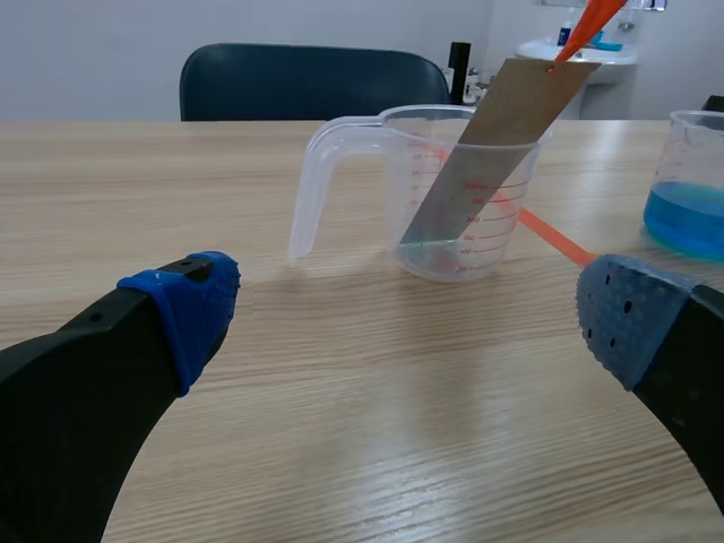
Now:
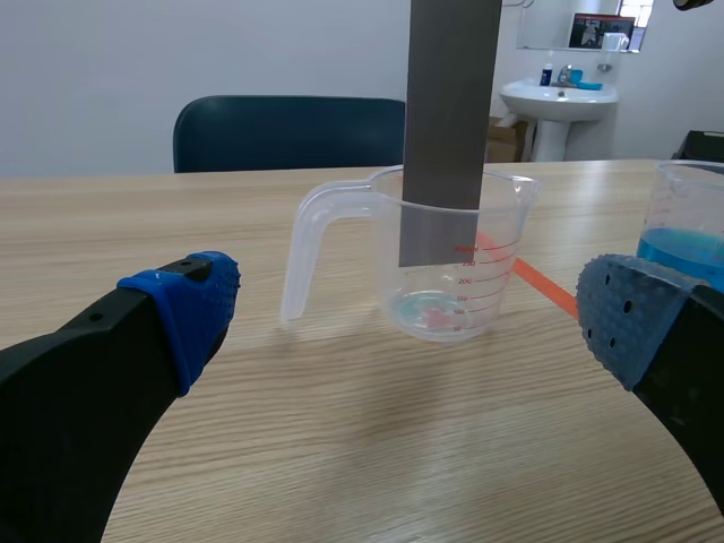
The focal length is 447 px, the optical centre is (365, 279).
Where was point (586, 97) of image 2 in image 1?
[605, 58]
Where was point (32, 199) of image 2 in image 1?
[39, 141]
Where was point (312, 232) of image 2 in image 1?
[322, 168]
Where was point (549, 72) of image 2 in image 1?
[567, 31]
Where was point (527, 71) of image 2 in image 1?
[545, 29]
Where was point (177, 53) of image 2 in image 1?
out of view
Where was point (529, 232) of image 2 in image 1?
[538, 186]
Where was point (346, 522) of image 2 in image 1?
[350, 435]
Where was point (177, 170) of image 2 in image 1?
[183, 118]
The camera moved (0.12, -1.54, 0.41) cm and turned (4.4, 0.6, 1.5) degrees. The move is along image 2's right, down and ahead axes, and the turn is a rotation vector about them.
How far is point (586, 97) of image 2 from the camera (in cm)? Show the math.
In image 1: (605, 58)
Lens distortion: small
Corrected for the turn = (605, 58) rotated by (-4.4, -0.6, -1.5) degrees = (586, 94)
Parallax in y = 94 - 97 = -3 px, too small to triangulate
Depth ~ 241.3 cm
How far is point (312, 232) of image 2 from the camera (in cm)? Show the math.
In image 1: (322, 168)
Lens distortion: small
Corrected for the turn = (322, 168) rotated by (-4.4, -0.6, -1.5) degrees = (316, 205)
Parallax in y = 205 - 232 = -27 px
Pixels from centre = 205 - 279 = -74 px
Depth = (focal length * move down - pixels from centre * move ahead) / parallax = (447 * (-1.54) - (-74) * 0.41) / (-27) = (-688.38 - (-30.34)) / (-27) = -658.04 / (-27) = 24.4 cm
